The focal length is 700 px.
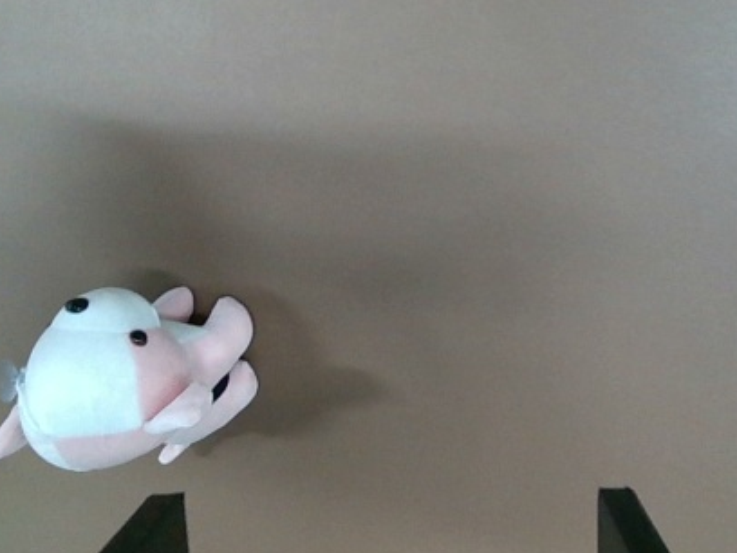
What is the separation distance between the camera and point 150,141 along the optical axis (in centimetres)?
57.0

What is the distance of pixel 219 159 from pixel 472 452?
301 mm

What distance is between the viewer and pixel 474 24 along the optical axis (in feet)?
1.541

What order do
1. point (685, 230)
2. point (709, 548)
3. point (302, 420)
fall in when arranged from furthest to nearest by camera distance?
1. point (302, 420)
2. point (709, 548)
3. point (685, 230)

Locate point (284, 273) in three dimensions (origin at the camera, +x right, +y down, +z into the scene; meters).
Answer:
(-0.065, -0.003, 0.559)

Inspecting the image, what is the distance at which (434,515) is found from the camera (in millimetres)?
567

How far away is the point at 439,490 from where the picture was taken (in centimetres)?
56.0

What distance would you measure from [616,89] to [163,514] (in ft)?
1.333

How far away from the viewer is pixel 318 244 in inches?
21.45

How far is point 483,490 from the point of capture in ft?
1.799

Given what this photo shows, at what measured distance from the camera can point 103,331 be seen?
45.4 centimetres

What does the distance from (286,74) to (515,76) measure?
17.0 cm

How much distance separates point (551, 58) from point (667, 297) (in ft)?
0.601

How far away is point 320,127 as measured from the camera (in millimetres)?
522

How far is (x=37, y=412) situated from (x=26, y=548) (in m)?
0.348

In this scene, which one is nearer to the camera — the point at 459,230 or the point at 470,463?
the point at 459,230

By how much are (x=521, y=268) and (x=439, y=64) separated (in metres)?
0.156

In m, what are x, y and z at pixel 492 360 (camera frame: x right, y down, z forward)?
(0.093, 0.063, 0.522)

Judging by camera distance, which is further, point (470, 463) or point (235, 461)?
point (235, 461)

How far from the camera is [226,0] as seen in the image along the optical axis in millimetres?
522

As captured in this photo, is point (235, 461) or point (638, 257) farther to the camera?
point (235, 461)

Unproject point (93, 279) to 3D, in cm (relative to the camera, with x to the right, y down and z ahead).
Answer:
(-23.2, 0.2, 61.8)

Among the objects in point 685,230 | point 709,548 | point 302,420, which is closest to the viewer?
point 685,230
